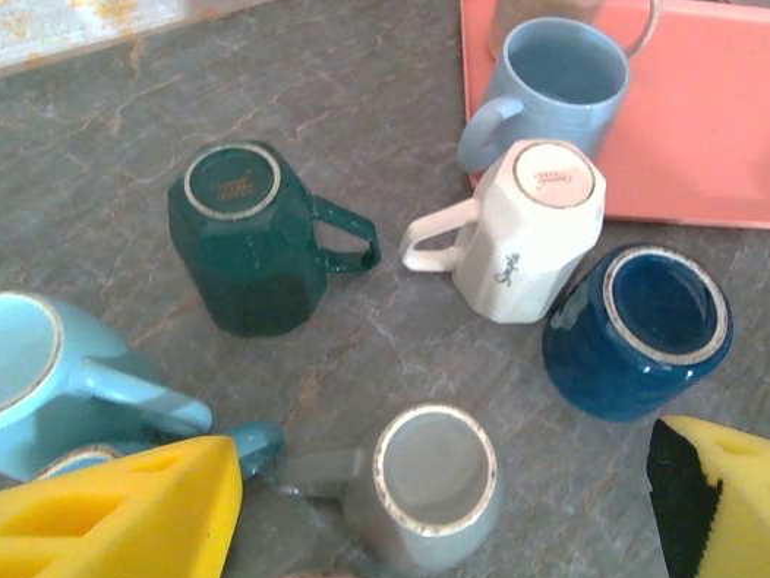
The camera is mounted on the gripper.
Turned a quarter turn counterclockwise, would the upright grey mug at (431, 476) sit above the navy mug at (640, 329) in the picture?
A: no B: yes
A
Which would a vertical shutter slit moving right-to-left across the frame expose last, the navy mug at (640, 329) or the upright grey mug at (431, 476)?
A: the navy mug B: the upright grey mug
B
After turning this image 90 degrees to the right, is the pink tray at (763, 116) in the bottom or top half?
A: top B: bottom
B
